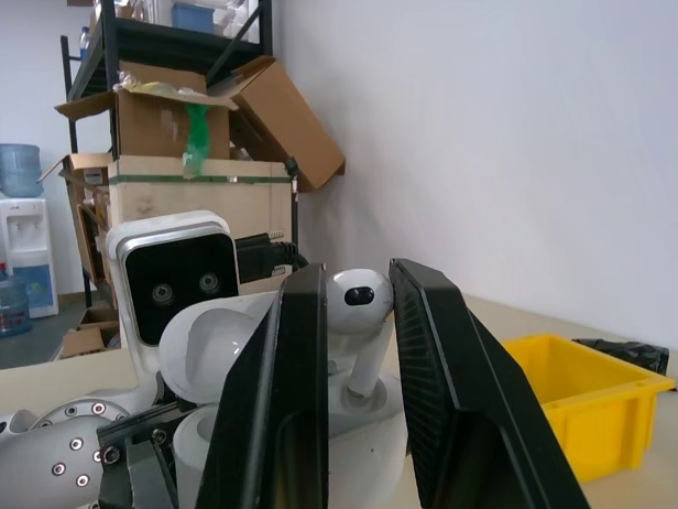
Operator: How far away from the viewer does the spot at x=236, y=248 sit?
Options: 8.7 cm | 17.9 cm
Robot: 17.9 cm
Operator: How far is the earbud at x=354, y=306 from me, looking through this camera?
Options: 4.4 cm | 9.3 cm | 2.0 cm
Robot: 9.3 cm
Operator: Of the spot at x=154, y=187 and the spot at x=199, y=378, which is a longer way from the camera?
Options: the spot at x=199, y=378 | the spot at x=154, y=187
Robot: the spot at x=154, y=187
Operator: What distance is the spot at x=198, y=320 from the camera at?
Options: 13.1 cm | 25.4 cm
Robot: 13.1 cm
Operator: More than 17 cm between the camera and the spot at x=133, y=489?
Options: Yes | No
Robot: No
Operator: Tell me the distance between the camera and the spot at x=220, y=269.
Options: 17.0 cm | 31.4 cm
Robot: 17.0 cm
Operator: Guess how far the spot at x=167, y=296 is from the lens.
Options: 8.6 cm | 16.4 cm
Robot: 16.4 cm
